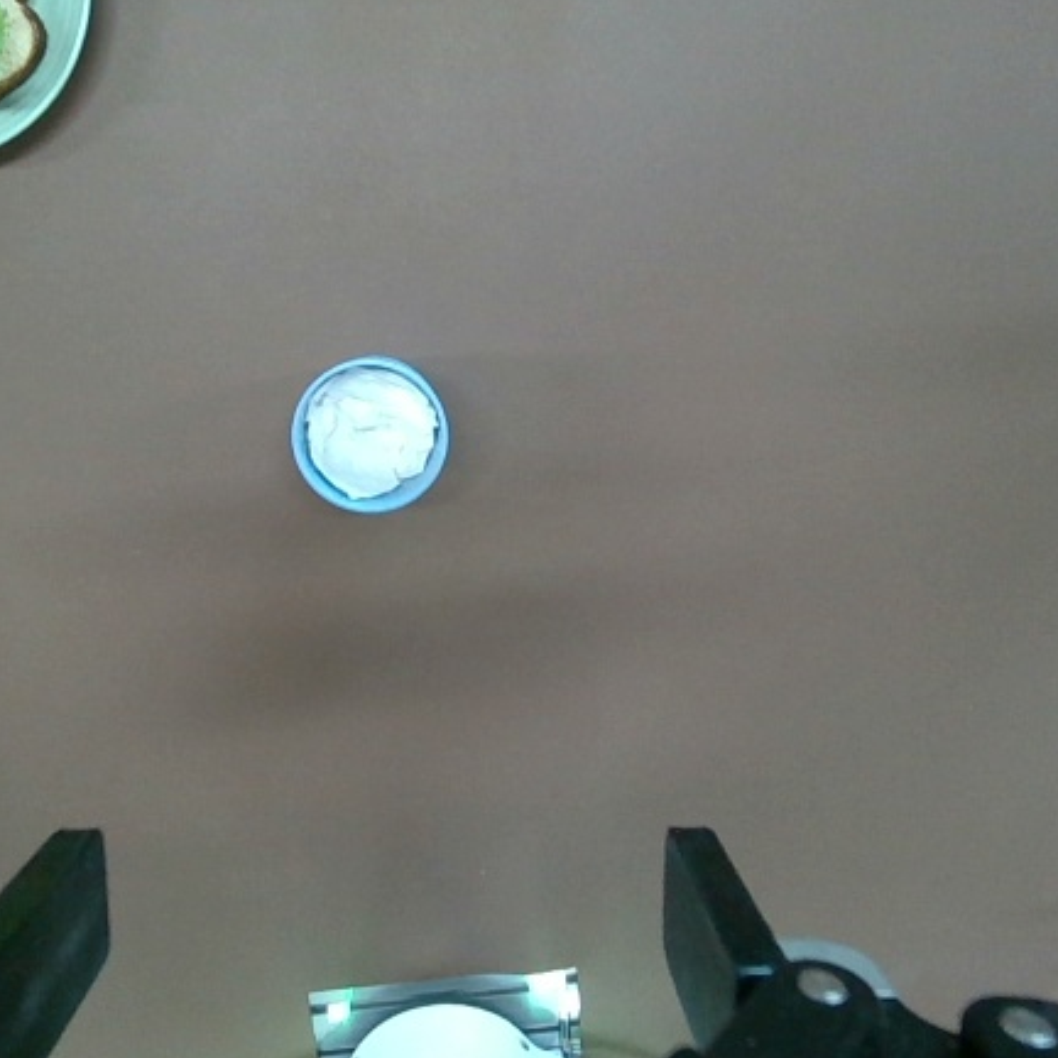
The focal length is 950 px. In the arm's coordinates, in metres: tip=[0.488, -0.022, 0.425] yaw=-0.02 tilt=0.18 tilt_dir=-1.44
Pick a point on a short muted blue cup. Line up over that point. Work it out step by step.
Short muted blue cup: at (417, 486)
Where the gripper would land: (409, 430)
Offset right in the picture ≈ 0.003 m
Offset up in the picture ≈ -0.028 m
Picture right, in the arm's axes = (cos(yaw), sin(yaw)) = (cos(-0.02), sin(-0.02)) = (1.000, -0.020)
Picture up, in the arm's axes = (-sin(yaw), cos(yaw)) = (0.020, 1.000)
Move = offset right × picture right + offset up × picture up = 0.003 × (1.000, -0.020) + (-0.028) × (0.020, 1.000) = (0.002, -0.028) m
Target = tip + move = (0.488, -0.022) + (0.002, -0.028) = (0.490, -0.050) m
Length of the move = √(0.002² + (-0.028)²) = 0.028 m
Lined up already (within 0.02 m)? 0.028 ≥ 0.02, so no
